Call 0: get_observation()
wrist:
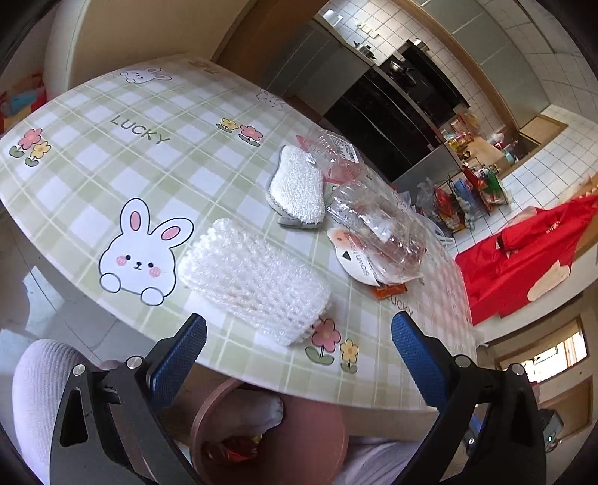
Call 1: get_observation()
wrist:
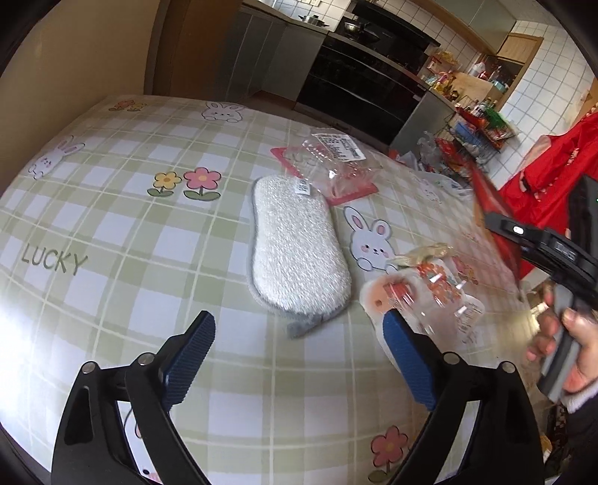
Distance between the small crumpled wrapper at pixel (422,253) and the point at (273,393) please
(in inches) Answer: Roughly 9 in in a straight line.
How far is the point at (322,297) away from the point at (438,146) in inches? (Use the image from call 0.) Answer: About 83 in apart.
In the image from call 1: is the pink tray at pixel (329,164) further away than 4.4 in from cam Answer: Yes
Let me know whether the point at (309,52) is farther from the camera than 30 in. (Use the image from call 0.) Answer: Yes
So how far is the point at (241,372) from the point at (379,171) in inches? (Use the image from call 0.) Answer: Straight line: 86 in.
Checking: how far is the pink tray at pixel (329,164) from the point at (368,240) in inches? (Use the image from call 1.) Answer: Roughly 4 in in a straight line.
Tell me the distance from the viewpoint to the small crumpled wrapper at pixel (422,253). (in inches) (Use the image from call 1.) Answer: Roughly 10 in.
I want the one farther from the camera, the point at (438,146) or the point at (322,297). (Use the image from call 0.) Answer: The point at (438,146) is further away.
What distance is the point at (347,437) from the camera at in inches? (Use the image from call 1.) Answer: Around 5 in.
